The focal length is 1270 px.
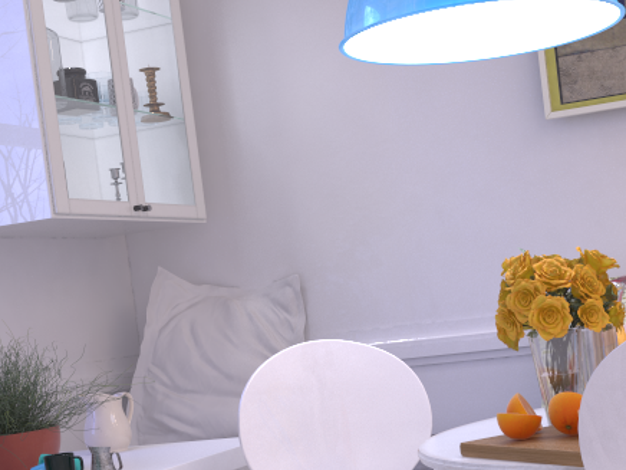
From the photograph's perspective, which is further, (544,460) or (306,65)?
(306,65)

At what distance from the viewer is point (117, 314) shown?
4392 millimetres

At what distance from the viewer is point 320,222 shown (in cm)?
420

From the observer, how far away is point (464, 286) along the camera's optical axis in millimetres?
3995

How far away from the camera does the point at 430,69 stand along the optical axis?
13.3 feet

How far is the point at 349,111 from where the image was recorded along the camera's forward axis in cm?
416

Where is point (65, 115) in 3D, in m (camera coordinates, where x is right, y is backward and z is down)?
(-0.67, -3.60, -0.32)

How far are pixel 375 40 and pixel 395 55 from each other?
0.07 meters

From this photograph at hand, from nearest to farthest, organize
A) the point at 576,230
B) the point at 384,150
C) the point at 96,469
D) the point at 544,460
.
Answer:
the point at 544,460
the point at 96,469
the point at 576,230
the point at 384,150

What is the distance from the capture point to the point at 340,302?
4.17m

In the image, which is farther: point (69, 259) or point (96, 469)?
point (69, 259)

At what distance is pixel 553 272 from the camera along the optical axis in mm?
2230

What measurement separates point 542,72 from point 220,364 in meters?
1.37

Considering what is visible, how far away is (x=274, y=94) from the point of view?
427 cm

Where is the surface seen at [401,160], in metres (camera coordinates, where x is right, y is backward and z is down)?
(0.28, -4.09, -0.24)

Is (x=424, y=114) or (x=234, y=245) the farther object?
(x=234, y=245)

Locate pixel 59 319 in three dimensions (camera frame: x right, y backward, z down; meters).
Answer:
(-0.79, -4.10, 0.27)

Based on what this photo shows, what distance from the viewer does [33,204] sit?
3518 mm

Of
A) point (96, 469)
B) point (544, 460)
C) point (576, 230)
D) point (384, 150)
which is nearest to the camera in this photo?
point (544, 460)

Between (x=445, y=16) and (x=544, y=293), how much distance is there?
830mm

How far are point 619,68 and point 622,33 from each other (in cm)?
10

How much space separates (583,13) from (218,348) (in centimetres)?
191

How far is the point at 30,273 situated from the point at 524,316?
2.17 m
